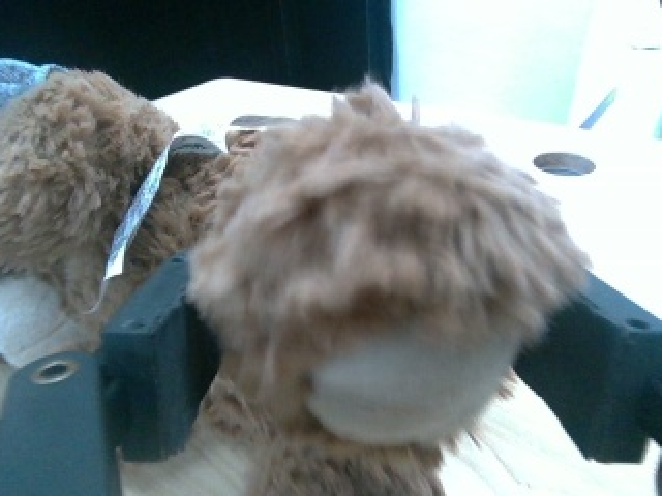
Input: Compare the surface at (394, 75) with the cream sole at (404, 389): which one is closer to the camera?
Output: the cream sole at (404, 389)
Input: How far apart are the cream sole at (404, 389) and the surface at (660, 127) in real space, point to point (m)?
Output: 1.94 m
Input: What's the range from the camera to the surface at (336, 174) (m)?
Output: 0.07 m
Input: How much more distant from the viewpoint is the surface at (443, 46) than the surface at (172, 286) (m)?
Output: 1.58 m
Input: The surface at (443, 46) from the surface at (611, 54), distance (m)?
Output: 0.70 m
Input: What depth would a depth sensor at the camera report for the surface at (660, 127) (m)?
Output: 1.58 m
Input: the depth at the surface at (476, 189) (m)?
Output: 0.07 m
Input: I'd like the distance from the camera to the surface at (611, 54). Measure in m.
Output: 1.77 m
